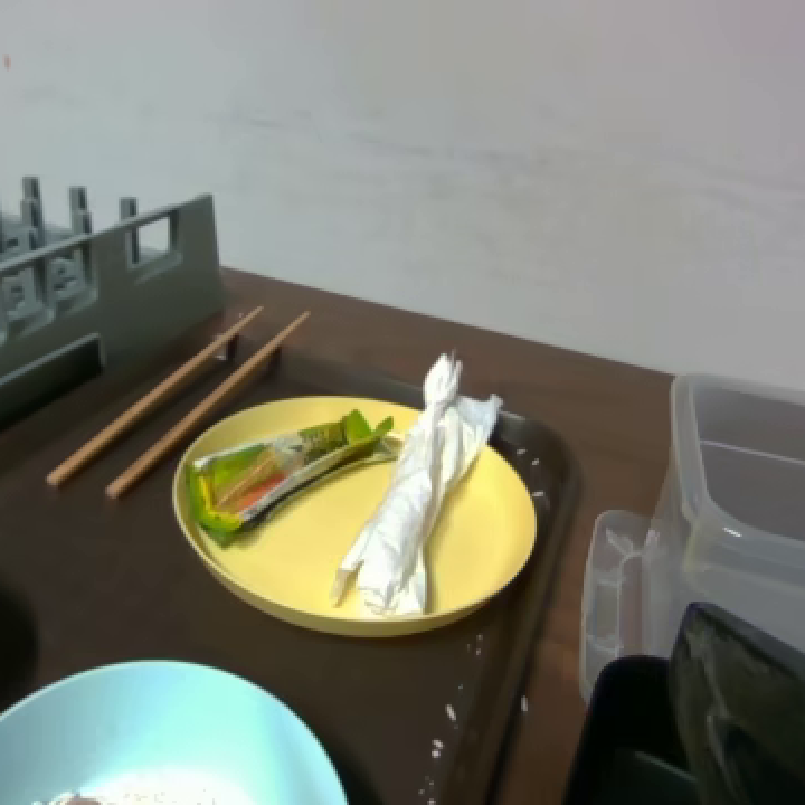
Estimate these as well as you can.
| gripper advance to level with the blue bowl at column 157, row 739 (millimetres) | 99 |
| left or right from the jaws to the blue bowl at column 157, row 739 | left |
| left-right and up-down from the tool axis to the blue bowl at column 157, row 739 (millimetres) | 49 to the left, then 131 down |
